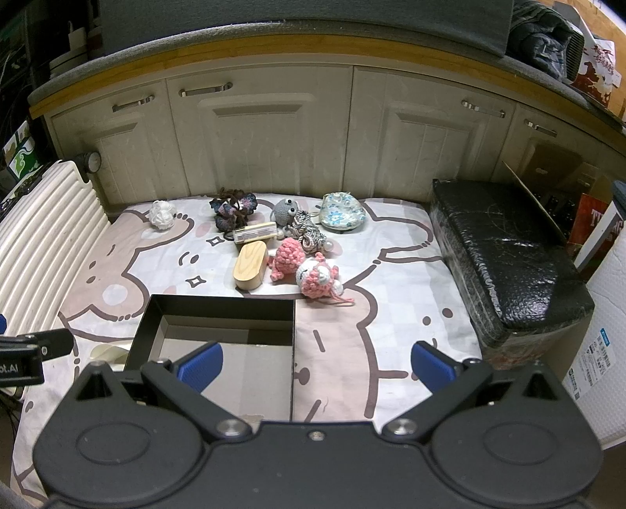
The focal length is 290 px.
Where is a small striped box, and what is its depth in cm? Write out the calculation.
Pixel: (256, 231)
Endpoints: (233, 236), (276, 228)
Apparent size = √((276 − 233)² + (236 − 228)²) = 44 px
Actual size ≈ 7.2 cm
Distance = focal length × actual size / apparent size = 290 × 7.2 / 44 = 47.5 cm
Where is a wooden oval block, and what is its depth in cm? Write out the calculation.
Pixel: (250, 264)
Endpoints: (236, 261), (266, 269)
Apparent size = √((266 − 236)² + (269 − 261)²) = 31 px
Actual size ≈ 4.9 cm
Distance = focal length × actual size / apparent size = 290 × 4.9 / 31 = 45.8 cm
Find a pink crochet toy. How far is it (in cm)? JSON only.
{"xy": [289, 257], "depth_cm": 42.5}
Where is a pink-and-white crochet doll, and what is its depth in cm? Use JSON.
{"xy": [319, 279], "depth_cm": 39.6}
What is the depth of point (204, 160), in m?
0.542
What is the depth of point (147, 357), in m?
0.312
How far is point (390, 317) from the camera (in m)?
0.413
